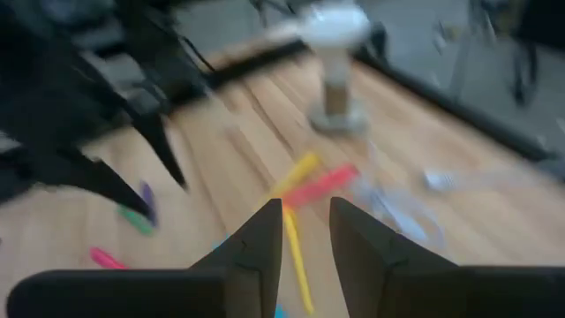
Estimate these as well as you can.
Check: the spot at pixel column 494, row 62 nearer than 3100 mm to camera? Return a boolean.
true
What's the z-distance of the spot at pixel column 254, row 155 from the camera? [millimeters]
464 mm
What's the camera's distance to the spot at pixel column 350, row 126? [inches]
17.8 in
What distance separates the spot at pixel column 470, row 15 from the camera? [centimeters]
239.8 cm
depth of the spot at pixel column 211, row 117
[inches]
21.9 in
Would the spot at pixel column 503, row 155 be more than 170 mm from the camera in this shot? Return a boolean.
true
